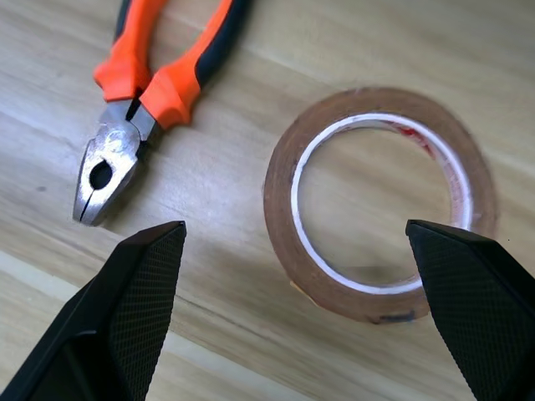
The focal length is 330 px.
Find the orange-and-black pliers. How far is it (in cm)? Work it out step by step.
Pixel: (147, 104)
Opposite edges: (97, 83), (189, 120)
Apparent size = √((189 - 97)² + (120 - 83)²) = 99 px
True size ≈ 4.2 cm
Distance = focal length × true size / apparent size = 330 × 4.2 / 99 = 14.0 cm
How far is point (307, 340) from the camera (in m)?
0.14
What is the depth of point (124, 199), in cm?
14.6
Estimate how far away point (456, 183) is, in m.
0.15
